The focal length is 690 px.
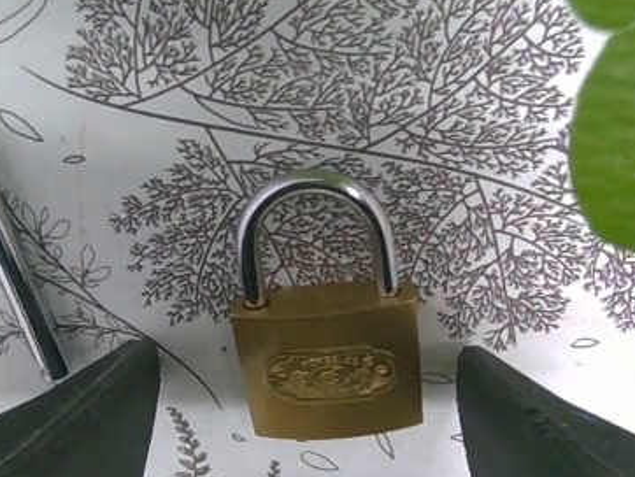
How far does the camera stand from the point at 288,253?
5.49 inches

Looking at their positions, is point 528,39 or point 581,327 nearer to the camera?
point 528,39

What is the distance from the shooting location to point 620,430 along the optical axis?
95 millimetres

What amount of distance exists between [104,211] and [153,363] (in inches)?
1.34

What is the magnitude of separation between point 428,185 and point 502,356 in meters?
0.044

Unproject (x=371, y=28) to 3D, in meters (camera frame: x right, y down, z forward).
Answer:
(0.009, -0.036, 0.122)

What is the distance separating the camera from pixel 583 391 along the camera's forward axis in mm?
154

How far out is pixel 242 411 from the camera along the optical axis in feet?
0.510

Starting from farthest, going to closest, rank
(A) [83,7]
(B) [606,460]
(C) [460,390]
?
(C) [460,390], (A) [83,7], (B) [606,460]

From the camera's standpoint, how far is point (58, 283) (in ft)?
0.465

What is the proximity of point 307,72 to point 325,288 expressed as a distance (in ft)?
0.142

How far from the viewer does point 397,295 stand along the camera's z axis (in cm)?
13.9

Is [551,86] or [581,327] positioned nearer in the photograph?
[551,86]

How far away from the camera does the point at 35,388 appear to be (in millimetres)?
153

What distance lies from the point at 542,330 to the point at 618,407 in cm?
2.9

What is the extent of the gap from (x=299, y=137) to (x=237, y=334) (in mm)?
42

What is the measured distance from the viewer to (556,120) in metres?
0.129

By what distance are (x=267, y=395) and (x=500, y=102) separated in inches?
2.93

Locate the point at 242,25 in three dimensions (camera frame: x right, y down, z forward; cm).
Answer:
(-1.3, -3.7, 12.1)

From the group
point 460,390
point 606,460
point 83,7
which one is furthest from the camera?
point 460,390

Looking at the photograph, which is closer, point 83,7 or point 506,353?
point 83,7

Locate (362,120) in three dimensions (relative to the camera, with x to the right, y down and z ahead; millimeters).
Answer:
(8, -22, 128)

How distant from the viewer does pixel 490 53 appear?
124mm
